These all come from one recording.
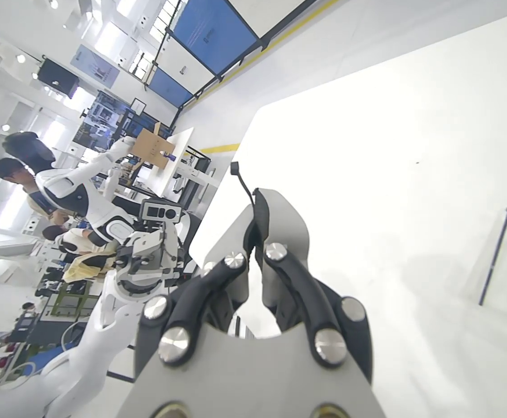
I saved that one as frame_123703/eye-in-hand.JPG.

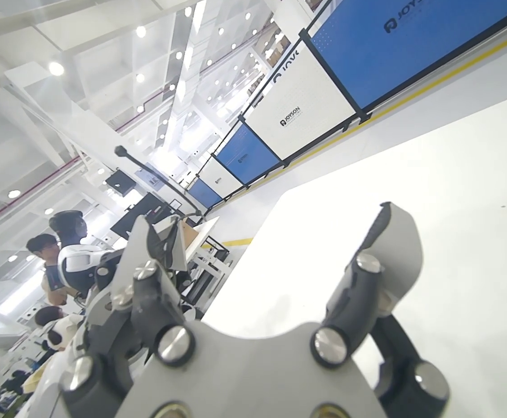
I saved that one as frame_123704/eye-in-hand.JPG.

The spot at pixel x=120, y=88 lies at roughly 6.06 meters from the camera.
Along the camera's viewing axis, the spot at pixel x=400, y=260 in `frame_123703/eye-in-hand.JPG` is 0.26 meters out.
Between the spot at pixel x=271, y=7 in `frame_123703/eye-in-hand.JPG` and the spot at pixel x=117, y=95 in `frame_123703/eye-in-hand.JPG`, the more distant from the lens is the spot at pixel x=117, y=95 in `frame_123703/eye-in-hand.JPG`.
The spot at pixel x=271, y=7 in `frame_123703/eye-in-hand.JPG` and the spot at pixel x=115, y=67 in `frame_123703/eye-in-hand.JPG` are 3.47 meters apart.
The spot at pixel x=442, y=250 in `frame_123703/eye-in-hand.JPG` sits 0.23 meters from the camera.
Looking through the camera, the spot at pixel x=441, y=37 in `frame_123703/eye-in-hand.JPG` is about 0.99 meters away.
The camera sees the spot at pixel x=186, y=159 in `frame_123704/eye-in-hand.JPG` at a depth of 6.72 meters.
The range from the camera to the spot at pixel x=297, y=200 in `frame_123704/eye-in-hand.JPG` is 0.63 meters.
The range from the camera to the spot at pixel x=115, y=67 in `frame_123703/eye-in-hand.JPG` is 4.00 meters.
